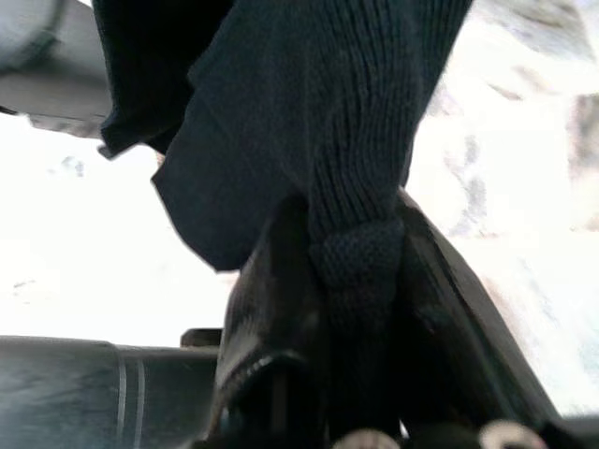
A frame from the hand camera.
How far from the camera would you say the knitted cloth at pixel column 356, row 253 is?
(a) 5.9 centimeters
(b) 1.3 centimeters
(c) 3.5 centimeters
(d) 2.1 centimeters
a

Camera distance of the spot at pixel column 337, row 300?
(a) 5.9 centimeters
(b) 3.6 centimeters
a

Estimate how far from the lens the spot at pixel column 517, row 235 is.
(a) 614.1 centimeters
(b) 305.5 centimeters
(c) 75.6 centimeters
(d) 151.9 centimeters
c

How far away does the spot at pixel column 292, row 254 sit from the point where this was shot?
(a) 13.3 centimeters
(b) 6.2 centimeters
b

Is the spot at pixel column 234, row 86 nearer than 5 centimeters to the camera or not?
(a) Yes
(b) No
b

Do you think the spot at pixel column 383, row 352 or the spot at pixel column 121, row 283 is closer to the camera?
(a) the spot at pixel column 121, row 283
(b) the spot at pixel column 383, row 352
b

